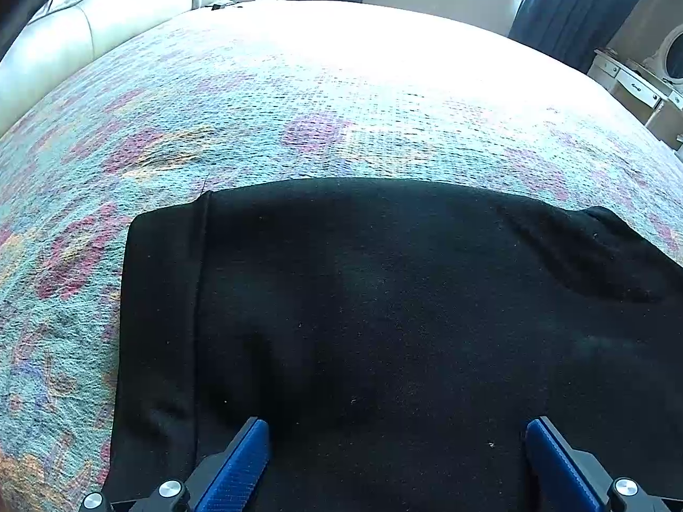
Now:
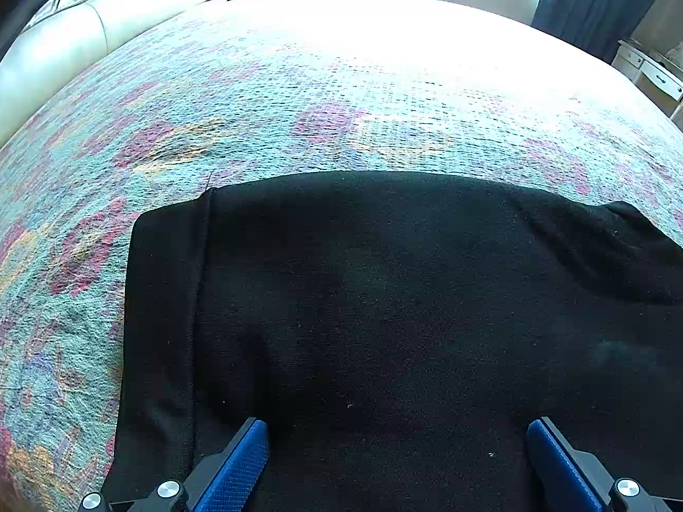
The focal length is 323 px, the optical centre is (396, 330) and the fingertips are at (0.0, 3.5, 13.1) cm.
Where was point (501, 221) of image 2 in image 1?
[489, 226]
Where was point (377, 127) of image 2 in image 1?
[364, 137]
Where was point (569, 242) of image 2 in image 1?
[552, 245]
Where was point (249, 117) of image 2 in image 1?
[239, 125]
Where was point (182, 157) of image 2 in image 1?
[172, 163]
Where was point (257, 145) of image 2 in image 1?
[248, 153]
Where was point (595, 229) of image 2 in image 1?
[576, 233]
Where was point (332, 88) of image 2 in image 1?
[319, 99]
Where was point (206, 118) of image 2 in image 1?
[195, 125]
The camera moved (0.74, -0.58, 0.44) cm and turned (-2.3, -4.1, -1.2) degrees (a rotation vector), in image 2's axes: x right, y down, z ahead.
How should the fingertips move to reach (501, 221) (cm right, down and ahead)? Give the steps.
In image 1: (489, 226)
Lens distortion: too large to triangulate
Depth ≈ 14.0 cm
Right of the camera ≈ 4.9 cm
Down from the camera ≈ -5.1 cm
Offset = (right, down, depth) - fingertips = (4.9, -5.1, 14.0) - (0.0, 3.5, 13.1) = (4.9, -8.6, 0.9) cm
Would the fingertips close on that exact spot? no
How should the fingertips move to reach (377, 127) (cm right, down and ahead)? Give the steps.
In image 1: (364, 137)
Lens distortion: too large to triangulate
Depth ≈ 19.2 cm
Right of the camera ≈ -1.3 cm
Down from the camera ≈ -14.2 cm
Offset = (right, down, depth) - fingertips = (-1.3, -14.2, 19.2) - (0.0, 3.5, 13.1) = (-1.3, -17.7, 6.1) cm
Would the fingertips close on that exact spot? no
